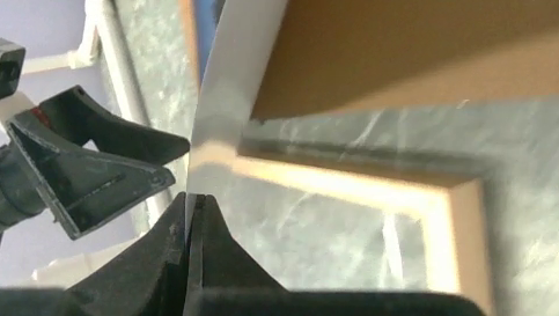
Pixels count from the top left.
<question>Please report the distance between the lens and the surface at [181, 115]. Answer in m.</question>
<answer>I'd say 0.553 m.</answer>
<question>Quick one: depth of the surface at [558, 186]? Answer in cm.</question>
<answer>I'd say 20.8 cm.</answer>
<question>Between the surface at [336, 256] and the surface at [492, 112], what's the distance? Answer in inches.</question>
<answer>Just about 6.4 in.</answer>
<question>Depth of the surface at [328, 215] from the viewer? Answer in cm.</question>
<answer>It's 34.9 cm away.</answer>
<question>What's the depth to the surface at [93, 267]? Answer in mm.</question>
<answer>That's 585 mm.</answer>
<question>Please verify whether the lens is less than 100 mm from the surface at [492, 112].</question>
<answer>Nope.</answer>
